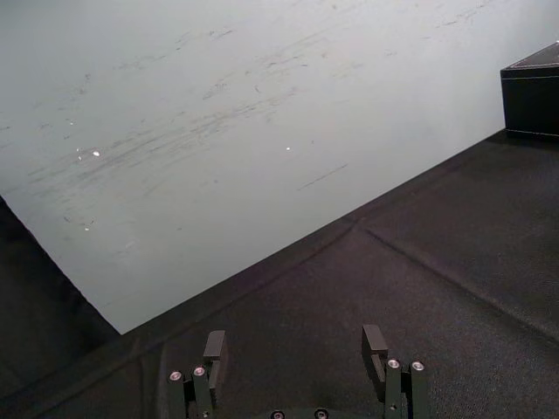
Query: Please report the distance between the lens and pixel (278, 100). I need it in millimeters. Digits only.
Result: 630
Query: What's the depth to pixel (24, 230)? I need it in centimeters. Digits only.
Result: 57.9
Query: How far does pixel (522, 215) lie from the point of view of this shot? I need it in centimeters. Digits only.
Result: 39.2
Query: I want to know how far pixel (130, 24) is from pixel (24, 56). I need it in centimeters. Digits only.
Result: 17.9
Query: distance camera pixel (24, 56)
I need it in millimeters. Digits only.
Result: 561
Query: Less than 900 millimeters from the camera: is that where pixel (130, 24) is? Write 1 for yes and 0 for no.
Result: 1
